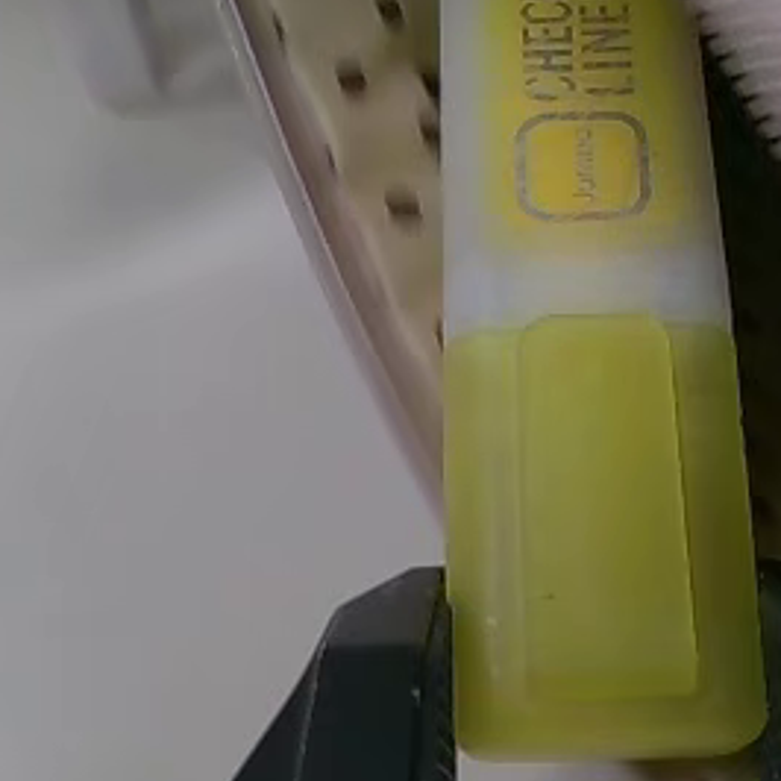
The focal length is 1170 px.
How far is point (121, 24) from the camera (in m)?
0.174
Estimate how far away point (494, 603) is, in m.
0.089
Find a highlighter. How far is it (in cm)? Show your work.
Pixel: (591, 383)
Edges: (444, 284), (725, 266)
Apparent size = sqrt((725 - 444)^2 + (284 - 266)^2) = 282 px
True size ≈ 2.3 cm
Depth = focal length * true size / apparent size = 1170 * 2.3 / 282 = 9.5 cm
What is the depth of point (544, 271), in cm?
9.6
